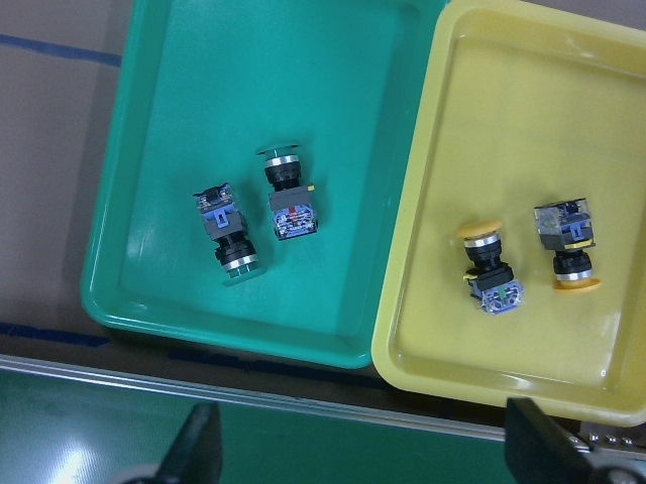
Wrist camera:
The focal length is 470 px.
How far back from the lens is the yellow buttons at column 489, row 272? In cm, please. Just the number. 38.3
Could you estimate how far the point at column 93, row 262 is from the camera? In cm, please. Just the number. 37.0
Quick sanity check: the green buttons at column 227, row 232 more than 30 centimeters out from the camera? Yes
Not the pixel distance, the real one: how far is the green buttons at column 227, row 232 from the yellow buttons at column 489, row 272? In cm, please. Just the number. 21.3
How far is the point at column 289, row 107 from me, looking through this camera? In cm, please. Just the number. 39.8
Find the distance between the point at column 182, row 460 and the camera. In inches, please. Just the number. 4.4
